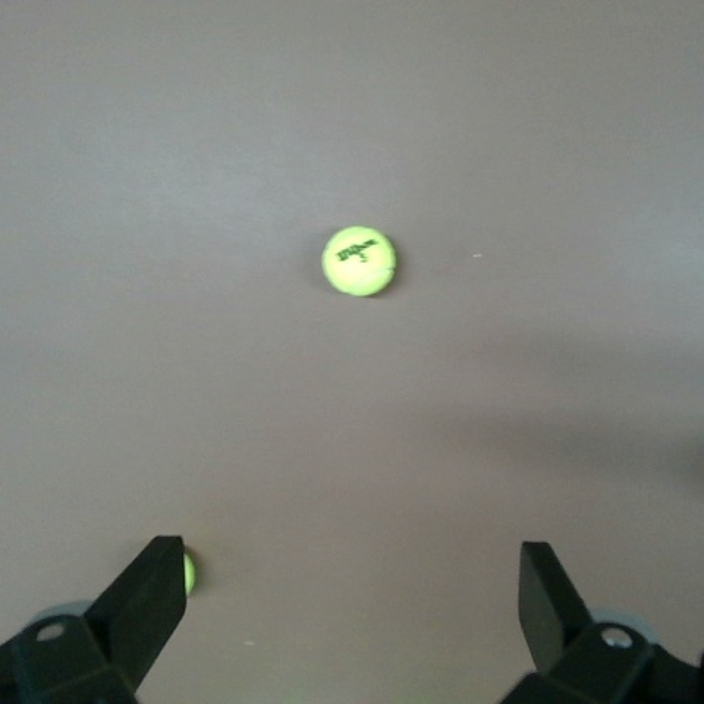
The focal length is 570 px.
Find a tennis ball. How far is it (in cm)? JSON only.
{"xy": [360, 257], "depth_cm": 54.4}
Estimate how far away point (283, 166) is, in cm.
59.4
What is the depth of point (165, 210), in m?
0.61
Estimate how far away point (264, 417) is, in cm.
63.7
